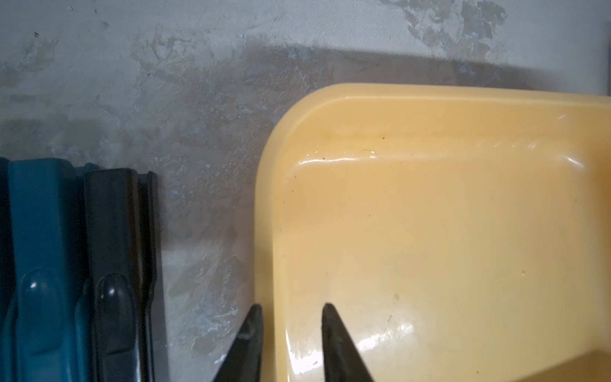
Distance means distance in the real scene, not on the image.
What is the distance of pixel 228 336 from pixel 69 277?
0.09 m

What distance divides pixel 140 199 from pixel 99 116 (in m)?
0.06

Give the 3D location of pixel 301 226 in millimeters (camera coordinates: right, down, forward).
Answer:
(-3, 22, 170)

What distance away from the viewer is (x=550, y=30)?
26.0 cm

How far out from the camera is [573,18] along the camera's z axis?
27.0 centimetres

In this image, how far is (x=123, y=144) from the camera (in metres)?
0.15

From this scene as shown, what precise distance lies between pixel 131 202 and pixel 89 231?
21mm

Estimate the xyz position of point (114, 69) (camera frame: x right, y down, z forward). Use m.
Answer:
(-0.122, -0.073, 0.152)

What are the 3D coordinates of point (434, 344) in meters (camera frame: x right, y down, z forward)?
(0.094, 0.104, 0.192)

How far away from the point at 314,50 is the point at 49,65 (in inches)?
6.74

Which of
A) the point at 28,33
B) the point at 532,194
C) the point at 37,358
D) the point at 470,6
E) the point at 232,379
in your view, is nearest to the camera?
the point at 232,379

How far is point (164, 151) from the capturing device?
0.516 feet

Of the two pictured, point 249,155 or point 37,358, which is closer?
point 37,358

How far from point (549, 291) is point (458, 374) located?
103 millimetres

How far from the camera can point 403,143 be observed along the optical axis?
7.06 inches

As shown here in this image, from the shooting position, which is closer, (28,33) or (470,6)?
(28,33)

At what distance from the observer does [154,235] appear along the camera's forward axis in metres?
0.14

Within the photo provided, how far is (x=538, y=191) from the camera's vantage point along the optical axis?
213mm

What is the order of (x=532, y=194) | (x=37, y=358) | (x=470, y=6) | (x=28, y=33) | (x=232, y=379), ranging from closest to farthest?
(x=232, y=379) → (x=37, y=358) → (x=28, y=33) → (x=532, y=194) → (x=470, y=6)

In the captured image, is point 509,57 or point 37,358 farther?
point 509,57

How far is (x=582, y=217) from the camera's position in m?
0.22

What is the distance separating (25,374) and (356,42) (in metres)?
0.27

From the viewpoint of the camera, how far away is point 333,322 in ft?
0.28
